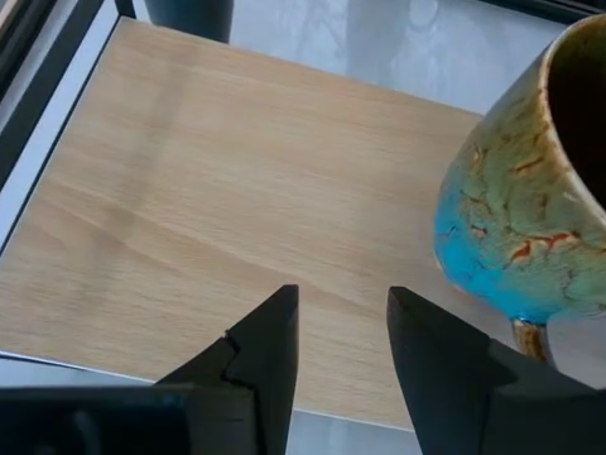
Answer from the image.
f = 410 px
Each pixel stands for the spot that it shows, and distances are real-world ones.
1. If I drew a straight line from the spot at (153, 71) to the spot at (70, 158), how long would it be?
0.070 m
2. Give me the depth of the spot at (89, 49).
0.221 m
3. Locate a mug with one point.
(583, 190)
